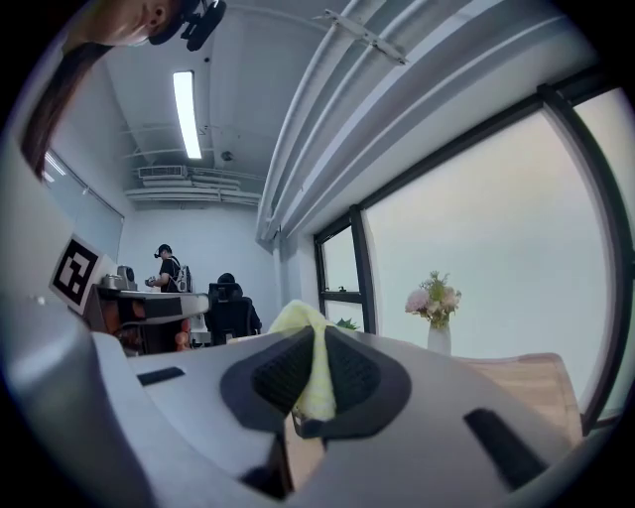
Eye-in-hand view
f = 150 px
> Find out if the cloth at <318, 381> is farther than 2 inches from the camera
Yes.
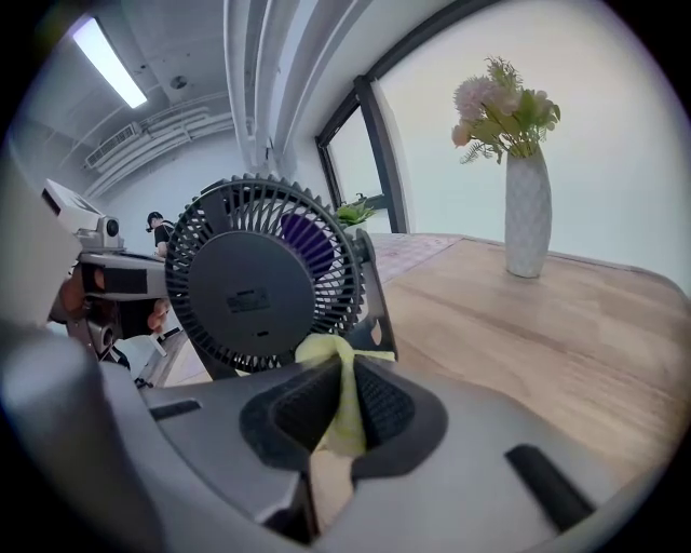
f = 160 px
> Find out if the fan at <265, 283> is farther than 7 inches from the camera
No.
